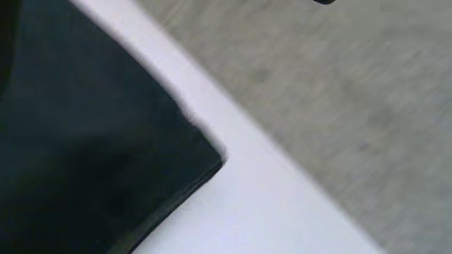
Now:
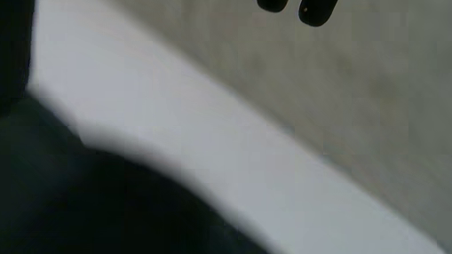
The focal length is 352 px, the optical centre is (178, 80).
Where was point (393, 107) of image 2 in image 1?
[395, 143]
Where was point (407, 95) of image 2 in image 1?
[411, 132]
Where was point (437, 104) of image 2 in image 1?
[442, 147]
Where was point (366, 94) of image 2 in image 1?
[369, 124]
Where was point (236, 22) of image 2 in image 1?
[247, 29]
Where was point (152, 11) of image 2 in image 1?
[163, 3]
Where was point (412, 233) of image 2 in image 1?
out of view
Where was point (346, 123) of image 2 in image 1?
[343, 151]
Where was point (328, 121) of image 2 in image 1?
[324, 145]
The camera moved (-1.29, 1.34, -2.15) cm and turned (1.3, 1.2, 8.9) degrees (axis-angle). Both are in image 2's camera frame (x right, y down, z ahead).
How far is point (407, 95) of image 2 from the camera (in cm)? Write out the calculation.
In image 1: (411, 132)
Lens distortion: small
Without the rotation = (411, 132) rotated by (-1.3, -1.2, -8.9) degrees = (407, 104)
Shift in y = 104 − 95 = 9 px, too small to triangulate
Depth by eye ≈ 55.9 cm
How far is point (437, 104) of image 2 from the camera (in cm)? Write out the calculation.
In image 1: (442, 147)
Lens distortion: small
Without the rotation = (442, 147) rotated by (-1.3, -1.2, -8.9) degrees = (439, 114)
Shift in y = 114 − 104 = 10 px
Pixels from centre = 114 − 80 = 34 px
Depth = (focal length × move down − pixels from centre × move ahead) / shift = (352 × 1.34 − 34 × (-2.15)) / 10 = (471.68 − (-73.1)) / 10 = 544.78 / 10 = 54.5 cm
